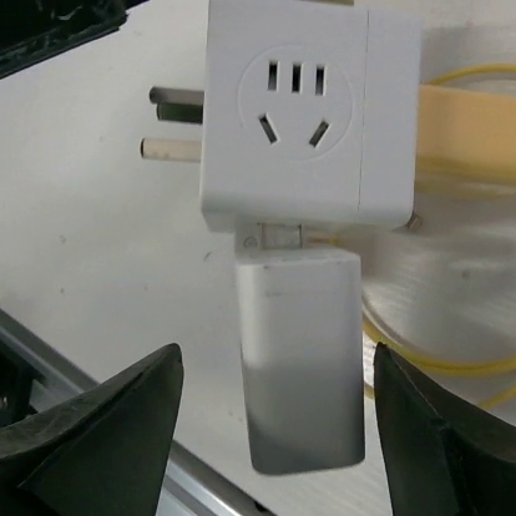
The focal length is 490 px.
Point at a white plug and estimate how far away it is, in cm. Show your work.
Pixel: (302, 362)
Edge pixels: (242, 365), (360, 358)
Apparent span = √((360 − 242)² + (365 − 358)²) = 118 px
Physical span ≈ 3.2 cm
Distance = focal length × physical span / apparent span = 490 × 3.2 / 118 = 13.3 cm
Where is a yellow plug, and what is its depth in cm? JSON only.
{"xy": [482, 137], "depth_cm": 14.7}
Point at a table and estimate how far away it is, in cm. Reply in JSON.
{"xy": [46, 224], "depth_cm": 40.5}
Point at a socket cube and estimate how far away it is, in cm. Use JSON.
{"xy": [302, 119], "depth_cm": 12.5}
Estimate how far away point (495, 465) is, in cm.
6.3
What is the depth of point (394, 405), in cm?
11.5
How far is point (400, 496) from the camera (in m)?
0.108
